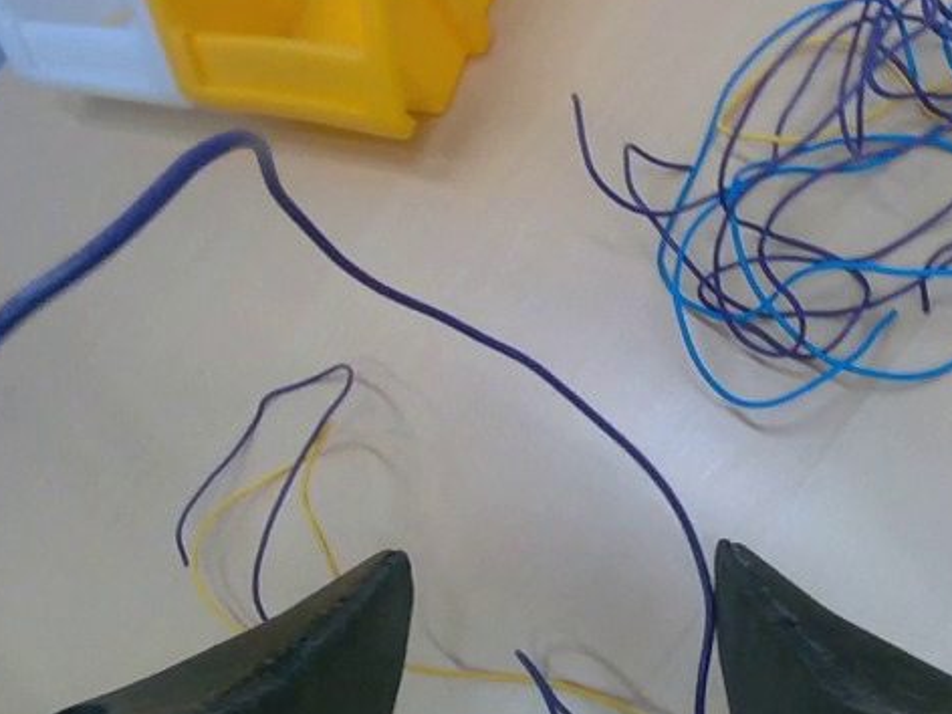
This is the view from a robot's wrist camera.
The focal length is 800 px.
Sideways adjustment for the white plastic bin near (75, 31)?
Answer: Around 21.6 centimetres left.
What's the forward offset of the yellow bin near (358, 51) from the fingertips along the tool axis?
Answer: The yellow bin near (358, 51): 20.5 centimetres.
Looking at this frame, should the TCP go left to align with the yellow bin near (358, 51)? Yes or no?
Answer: Yes.
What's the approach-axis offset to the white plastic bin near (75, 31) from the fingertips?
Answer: Still 28.2 centimetres.
